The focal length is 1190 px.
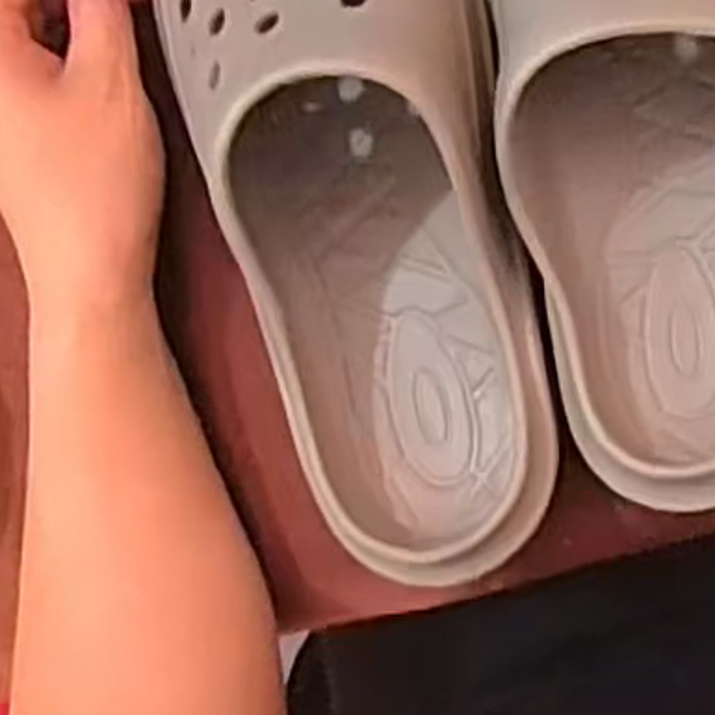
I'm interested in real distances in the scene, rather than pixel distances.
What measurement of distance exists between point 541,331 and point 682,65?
10.9 cm

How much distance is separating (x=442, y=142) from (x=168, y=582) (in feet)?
0.569

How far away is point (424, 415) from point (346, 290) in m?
0.053

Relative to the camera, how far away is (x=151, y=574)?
1.354ft

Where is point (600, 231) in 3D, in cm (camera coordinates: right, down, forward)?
(8.5, -4.4, 41.5)

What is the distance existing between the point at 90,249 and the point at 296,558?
132 mm

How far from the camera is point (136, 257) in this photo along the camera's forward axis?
43.4cm

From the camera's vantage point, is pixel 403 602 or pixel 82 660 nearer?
pixel 82 660

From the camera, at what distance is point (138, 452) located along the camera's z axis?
0.422 metres

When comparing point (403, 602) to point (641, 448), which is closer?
point (641, 448)

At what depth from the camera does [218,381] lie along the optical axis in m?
0.460

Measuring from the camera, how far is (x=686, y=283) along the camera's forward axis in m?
0.409

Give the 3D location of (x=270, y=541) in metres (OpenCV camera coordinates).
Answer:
(-0.032, 0.070, 0.457)

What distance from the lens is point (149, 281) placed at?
0.438 m

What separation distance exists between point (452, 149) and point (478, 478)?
119 millimetres

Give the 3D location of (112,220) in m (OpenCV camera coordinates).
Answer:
(-0.079, -0.045, 0.424)

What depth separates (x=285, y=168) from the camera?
44.0 centimetres

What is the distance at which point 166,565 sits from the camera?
0.416 m

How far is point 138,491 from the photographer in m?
0.418

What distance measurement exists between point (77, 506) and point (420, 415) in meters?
0.119
